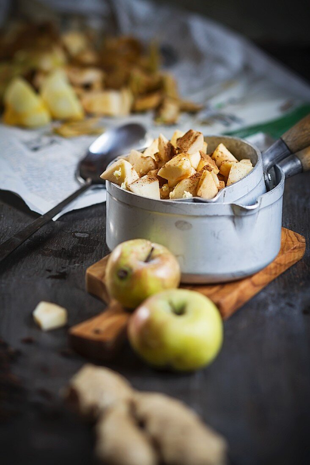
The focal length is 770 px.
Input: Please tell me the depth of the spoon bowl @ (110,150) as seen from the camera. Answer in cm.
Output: 83.0
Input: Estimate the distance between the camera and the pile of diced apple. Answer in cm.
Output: 59.0
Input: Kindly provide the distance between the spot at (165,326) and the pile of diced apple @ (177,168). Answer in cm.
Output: 14.2
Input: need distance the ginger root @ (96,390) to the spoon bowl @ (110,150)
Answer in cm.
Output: 39.5
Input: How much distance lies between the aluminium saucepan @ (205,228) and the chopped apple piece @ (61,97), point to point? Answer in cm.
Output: 47.7
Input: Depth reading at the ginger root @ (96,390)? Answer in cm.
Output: 48.3
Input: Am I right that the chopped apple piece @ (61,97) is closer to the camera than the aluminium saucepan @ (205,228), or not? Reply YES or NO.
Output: NO
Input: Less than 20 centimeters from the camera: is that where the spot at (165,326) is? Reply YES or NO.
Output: NO
